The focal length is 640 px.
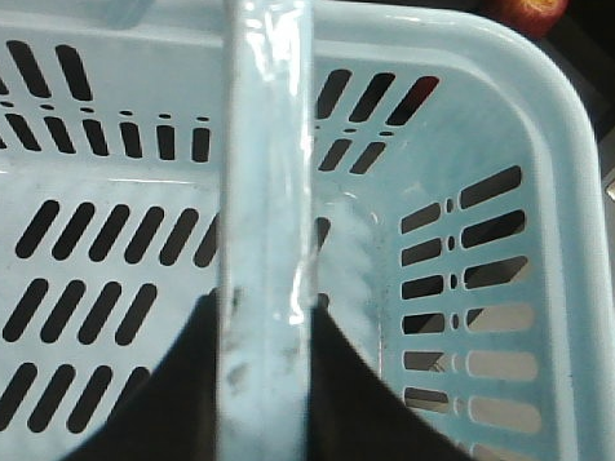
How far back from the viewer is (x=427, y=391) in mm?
302

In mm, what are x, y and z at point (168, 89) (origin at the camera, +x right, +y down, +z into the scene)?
(-55, -55, 246)

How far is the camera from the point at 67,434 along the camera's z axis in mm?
304

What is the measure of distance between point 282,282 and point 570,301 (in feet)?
0.477

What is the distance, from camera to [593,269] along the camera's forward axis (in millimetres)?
206

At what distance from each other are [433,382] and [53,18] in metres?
0.209

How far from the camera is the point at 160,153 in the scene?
31.4cm

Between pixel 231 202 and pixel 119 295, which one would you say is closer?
pixel 231 202

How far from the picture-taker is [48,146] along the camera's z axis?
307 millimetres

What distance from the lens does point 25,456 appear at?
0.980ft

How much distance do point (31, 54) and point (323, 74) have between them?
114 millimetres

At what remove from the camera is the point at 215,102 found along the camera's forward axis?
25.6 centimetres

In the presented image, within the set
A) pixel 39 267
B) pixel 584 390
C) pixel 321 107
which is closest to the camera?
pixel 584 390

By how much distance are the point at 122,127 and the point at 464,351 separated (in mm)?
176

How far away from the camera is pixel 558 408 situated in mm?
207

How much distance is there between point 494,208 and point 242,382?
0.179 m

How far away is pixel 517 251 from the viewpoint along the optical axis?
0.233 m

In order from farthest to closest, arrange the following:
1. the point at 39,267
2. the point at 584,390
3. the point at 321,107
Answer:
1. the point at 39,267
2. the point at 321,107
3. the point at 584,390

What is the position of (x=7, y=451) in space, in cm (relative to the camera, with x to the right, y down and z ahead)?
(-13.9, 10.2, 29.8)

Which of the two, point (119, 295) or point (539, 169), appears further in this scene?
point (119, 295)

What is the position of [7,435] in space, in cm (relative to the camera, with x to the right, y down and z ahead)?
(-14.0, 9.5, 29.9)

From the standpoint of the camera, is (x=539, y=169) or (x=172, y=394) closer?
(x=172, y=394)
